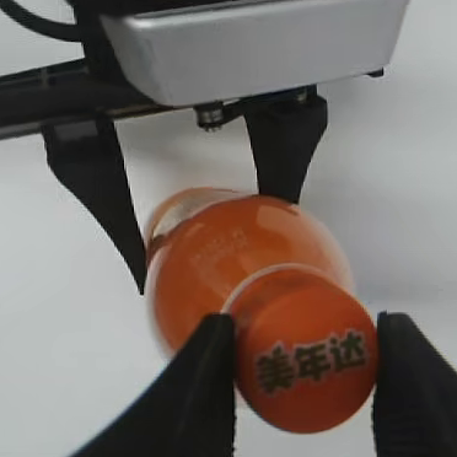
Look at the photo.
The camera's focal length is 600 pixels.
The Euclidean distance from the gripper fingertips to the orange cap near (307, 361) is 8mm.
